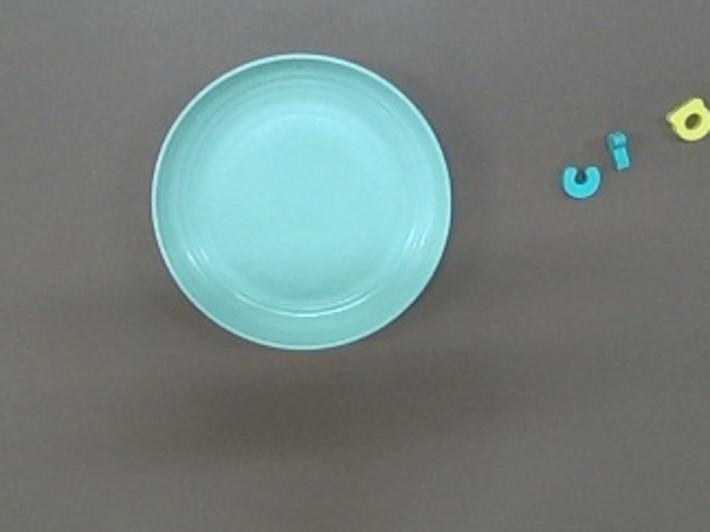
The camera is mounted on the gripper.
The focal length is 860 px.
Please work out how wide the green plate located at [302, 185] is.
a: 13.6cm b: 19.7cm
b: 19.7cm
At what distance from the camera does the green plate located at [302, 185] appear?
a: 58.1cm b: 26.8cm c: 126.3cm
a: 58.1cm
